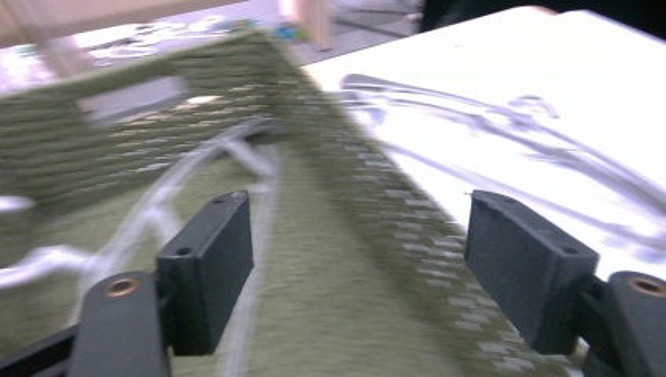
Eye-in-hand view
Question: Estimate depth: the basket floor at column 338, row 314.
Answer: 25.8 cm

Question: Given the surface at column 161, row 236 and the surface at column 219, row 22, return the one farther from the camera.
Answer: the surface at column 219, row 22

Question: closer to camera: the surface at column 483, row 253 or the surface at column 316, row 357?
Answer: the surface at column 483, row 253

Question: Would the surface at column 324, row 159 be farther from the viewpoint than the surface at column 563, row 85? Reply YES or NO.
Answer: NO

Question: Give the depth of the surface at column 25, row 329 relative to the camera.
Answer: 24.3 cm

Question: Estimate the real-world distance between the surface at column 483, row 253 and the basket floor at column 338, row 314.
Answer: 18.5 cm

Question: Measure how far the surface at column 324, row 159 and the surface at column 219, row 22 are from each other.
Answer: 179.8 cm

